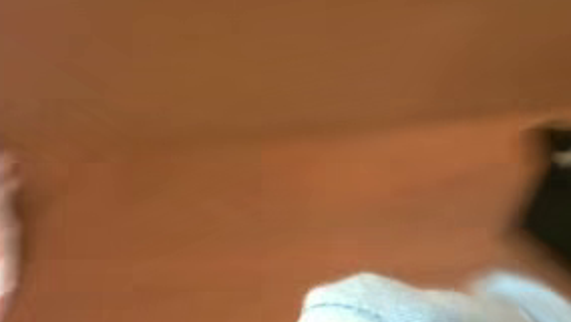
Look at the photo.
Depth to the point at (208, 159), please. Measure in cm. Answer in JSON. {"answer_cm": 68.4}
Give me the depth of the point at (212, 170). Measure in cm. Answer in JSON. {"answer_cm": 67.4}
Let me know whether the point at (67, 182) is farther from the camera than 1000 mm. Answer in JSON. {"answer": false}
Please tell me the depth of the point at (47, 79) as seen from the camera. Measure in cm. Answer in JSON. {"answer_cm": 66.9}
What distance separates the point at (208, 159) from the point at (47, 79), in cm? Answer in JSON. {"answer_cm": 17.1}
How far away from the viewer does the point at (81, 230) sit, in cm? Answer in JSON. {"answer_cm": 68.7}
